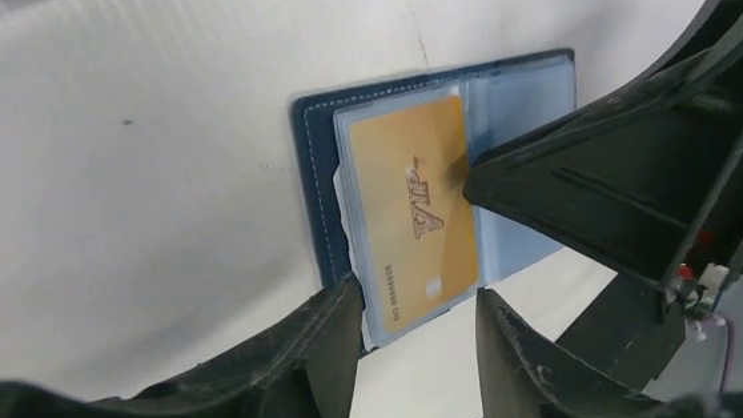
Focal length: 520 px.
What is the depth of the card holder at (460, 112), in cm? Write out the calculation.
Real size: about 9.7 cm
Edges: (429, 75), (470, 293)
Size in pixels = sqrt((470 - 429)^2 + (293 - 75)^2) = 222 px
Distance = focal length * real size / size in pixels = 520 * 9.7 / 222 = 22.7 cm
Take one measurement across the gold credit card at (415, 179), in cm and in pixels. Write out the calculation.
Real size: about 8.4 cm
Edges: (403, 109), (437, 306)
Size in pixels = sqrt((437 - 403)^2 + (306 - 109)^2) = 200 px
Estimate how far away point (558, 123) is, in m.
0.194
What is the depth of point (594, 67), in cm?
27.6
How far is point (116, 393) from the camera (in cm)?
15.3
